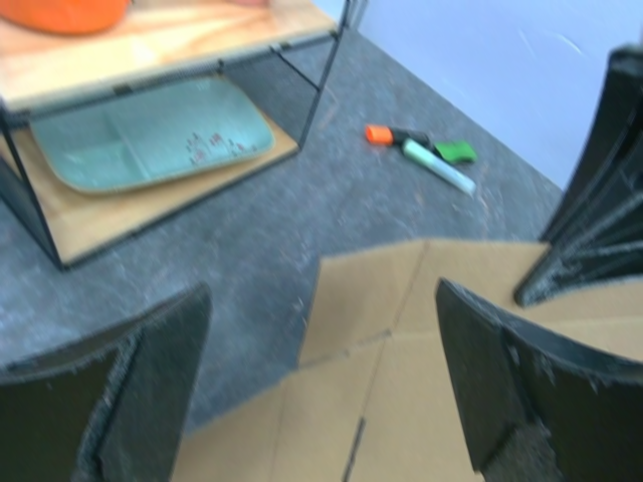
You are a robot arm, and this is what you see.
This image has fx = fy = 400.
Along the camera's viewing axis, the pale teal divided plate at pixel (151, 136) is 40.6 cm out.
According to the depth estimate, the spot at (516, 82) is 65.7 cm from the camera.
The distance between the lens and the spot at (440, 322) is 14.3 cm.
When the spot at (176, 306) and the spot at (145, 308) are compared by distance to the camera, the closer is the spot at (176, 306).
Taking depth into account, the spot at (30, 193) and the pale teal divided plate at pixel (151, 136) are 17.4 cm apart.
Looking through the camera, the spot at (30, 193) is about 25.1 cm away.
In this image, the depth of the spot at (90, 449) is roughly 7.5 cm.
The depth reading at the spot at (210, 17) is 31.3 cm.
